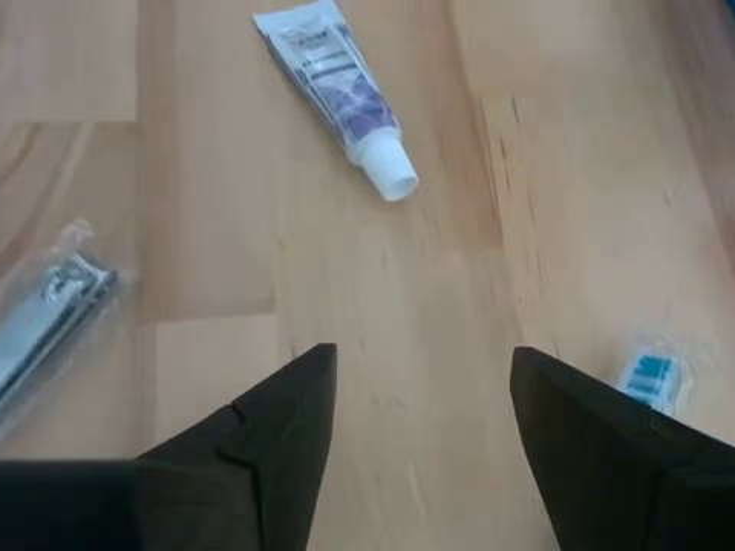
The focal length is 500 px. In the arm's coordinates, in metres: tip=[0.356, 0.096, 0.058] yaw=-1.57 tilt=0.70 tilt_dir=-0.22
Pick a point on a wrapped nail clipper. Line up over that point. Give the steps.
Wrapped nail clipper: at (9, 352)
Where the gripper would land: (382, 394)
Error right in the image ≈ -0.116 m
Error up in the image ≈ 0.009 m
Image right, in the arm's axes = (cos(yaw), sin(yaw)) = (cos(-1.57), sin(-1.57)) = (0.001, -1.000)
Image up, in the arm's axes = (-sin(yaw), cos(yaw)) = (1.000, 0.001)
Move = error right × image right + error up × image up = -0.116 × (0.001, -1.000) + 0.009 × (1.000, 0.001) = (0.009, 0.116) m
Goal = tip + move = (0.356, 0.096) + (0.009, 0.116) = (0.365, 0.212) m
Distance to move = √(0.009² + 0.116²) = 0.116 m
Lined up already (within 0.02 m)? 0.116 ≥ 0.02, so no
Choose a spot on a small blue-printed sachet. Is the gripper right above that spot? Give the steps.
Small blue-printed sachet: at (653, 375)
Where the gripper would land: (382, 394)
Error right in the image ≈ 0.098 m
Error up in the image ≈ 0.007 m
Image right, in the arm's axes = (cos(yaw), sin(yaw)) = (cos(-1.57), sin(-1.57)) = (0.001, -1.000)
Image up, in the arm's axes = (-sin(yaw), cos(yaw)) = (1.000, 0.001)
Move = error right × image right + error up × image up = 0.098 × (0.001, -1.000) + 0.007 × (1.000, 0.001) = (0.007, -0.098) m
Goal = tip + move = (0.356, 0.096) + (0.007, -0.098) = (0.363, -0.002) m
Distance to move = √(0.007² + (-0.098)²) = 0.098 m
Lined up (within 0.02 m)? 0.098 ≥ 0.02, so no
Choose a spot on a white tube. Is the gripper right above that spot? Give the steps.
White tube: at (339, 77)
Where the gripper would land: (382, 394)
Error right in the image ≈ -0.021 m
Error up in the image ≈ 0.119 m
Image right, in the arm's axes = (cos(yaw), sin(yaw)) = (cos(-1.57), sin(-1.57)) = (0.001, -1.000)
Image up, in the arm's axes = (-sin(yaw), cos(yaw)) = (1.000, 0.001)
Move = error right × image right + error up × image up = -0.021 × (0.001, -1.000) + 0.119 × (1.000, 0.001) = (0.119, 0.021) m
Goal = tip + move = (0.356, 0.096) + (0.119, 0.021) = (0.475, 0.117) m
Distance to move = √(0.119² + 0.021²) = 0.121 m
Lined up (within 0.02 m)? 0.121 ≥ 0.02, so no
